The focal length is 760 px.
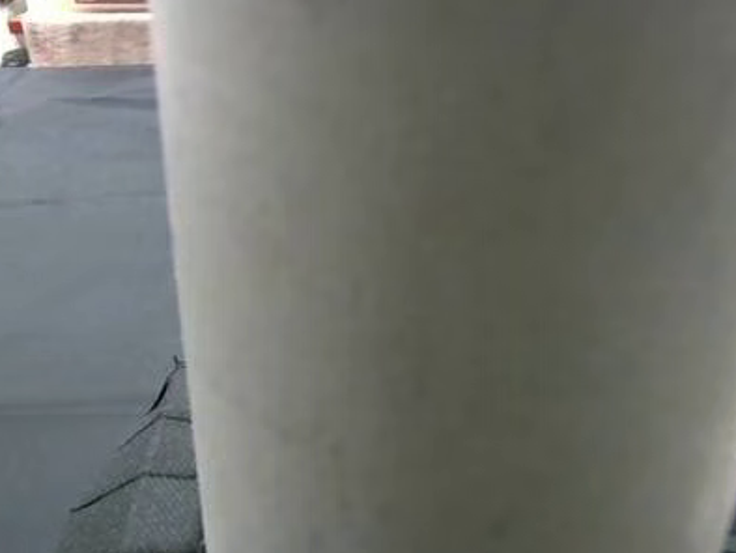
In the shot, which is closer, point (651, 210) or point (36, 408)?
point (651, 210)

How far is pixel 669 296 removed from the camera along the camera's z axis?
49 millimetres

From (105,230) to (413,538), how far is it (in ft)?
1.380

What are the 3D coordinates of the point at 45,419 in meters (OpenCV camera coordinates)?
(-0.120, 0.053, 0.281)

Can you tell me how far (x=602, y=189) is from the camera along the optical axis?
0.045m

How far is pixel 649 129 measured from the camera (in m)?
0.044

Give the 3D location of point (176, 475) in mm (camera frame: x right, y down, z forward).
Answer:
(-17, 18, 67)

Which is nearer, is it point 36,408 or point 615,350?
point 615,350

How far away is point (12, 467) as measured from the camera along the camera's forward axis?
0.840ft

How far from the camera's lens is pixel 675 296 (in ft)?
0.160

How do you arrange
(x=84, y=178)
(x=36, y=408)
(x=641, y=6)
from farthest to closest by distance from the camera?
(x=84, y=178) > (x=36, y=408) > (x=641, y=6)

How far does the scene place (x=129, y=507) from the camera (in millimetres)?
65

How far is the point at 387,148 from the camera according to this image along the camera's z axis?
0.046 m

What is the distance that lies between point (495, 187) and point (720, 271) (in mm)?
16

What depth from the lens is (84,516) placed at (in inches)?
2.66

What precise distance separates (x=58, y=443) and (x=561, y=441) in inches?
9.97

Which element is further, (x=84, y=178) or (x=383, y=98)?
(x=84, y=178)

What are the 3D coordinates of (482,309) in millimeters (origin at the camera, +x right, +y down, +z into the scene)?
(7, 2, 49)

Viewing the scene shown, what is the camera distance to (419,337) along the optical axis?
0.050 m

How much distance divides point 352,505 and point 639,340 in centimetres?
2.4

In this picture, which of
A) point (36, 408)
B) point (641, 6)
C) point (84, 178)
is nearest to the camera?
point (641, 6)
